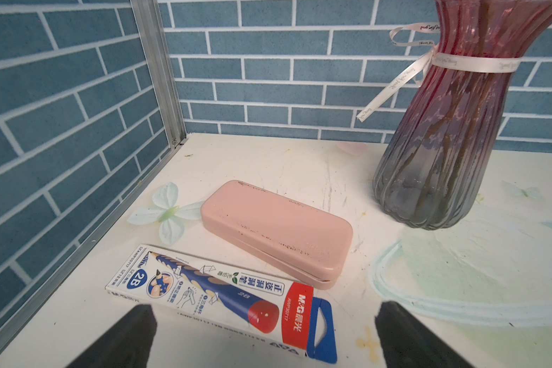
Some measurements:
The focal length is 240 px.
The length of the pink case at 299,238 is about 161 mm.
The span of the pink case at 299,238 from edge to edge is 68 mm.
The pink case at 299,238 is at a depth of 231 mm.
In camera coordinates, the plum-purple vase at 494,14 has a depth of 161 mm.
